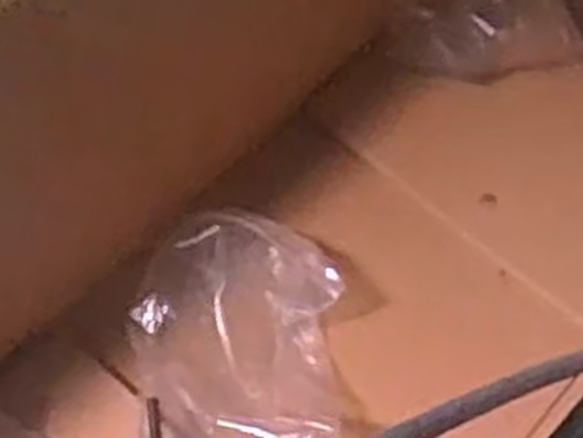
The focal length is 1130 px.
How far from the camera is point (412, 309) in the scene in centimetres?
62.7

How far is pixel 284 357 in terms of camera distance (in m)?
0.599

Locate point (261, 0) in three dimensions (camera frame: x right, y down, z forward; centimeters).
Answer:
(-1.7, -12.6, 66.4)

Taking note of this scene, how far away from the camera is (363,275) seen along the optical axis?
2.088ft

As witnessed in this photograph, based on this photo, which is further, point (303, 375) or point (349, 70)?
point (349, 70)

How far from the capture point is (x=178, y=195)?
651 mm

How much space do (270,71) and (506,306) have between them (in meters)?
0.192

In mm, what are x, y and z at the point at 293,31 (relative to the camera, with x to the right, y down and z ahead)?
(2, -109, 668)

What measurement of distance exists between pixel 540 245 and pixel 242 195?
17.5 centimetres

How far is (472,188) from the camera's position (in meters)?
0.665

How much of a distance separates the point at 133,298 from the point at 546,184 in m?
0.250

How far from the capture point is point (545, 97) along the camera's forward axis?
68.7 centimetres

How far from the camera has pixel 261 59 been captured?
0.663 metres

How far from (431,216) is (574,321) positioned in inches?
4.04

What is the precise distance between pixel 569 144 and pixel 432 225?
100 mm

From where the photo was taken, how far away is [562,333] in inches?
24.31

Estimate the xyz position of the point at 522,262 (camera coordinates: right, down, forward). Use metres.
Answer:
(0.133, 0.025, 0.645)

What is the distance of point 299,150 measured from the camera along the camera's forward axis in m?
0.668

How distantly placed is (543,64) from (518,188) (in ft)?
0.283

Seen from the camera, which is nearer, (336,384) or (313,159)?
(336,384)

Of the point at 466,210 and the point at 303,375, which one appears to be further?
the point at 466,210
